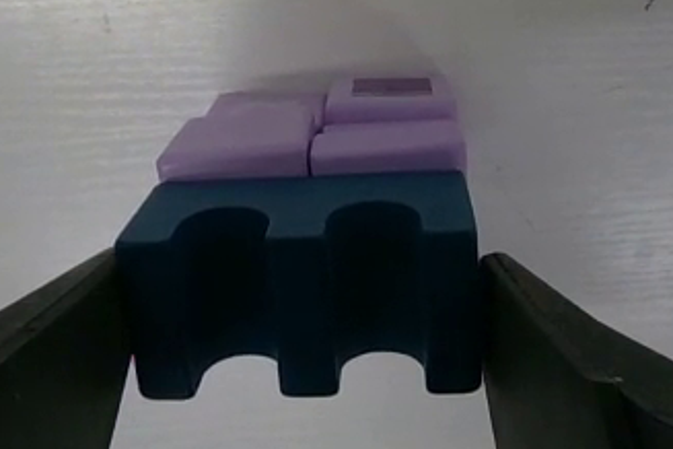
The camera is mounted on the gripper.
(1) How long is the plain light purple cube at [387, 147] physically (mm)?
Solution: Estimated 29 mm.
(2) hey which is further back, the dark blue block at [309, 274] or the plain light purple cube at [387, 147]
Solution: the plain light purple cube
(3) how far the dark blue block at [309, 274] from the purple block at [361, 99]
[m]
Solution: About 0.057 m apart.
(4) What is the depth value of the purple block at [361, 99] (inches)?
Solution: I'd estimate 7.0 in.
